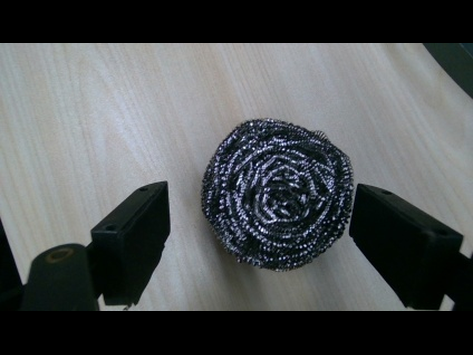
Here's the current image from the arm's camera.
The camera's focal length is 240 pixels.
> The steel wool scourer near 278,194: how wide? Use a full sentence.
From the image, the width of the steel wool scourer near 278,194 is estimated at 5.8 cm.
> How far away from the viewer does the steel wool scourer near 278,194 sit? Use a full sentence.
Measured from the camera, the steel wool scourer near 278,194 is 8.6 cm away.
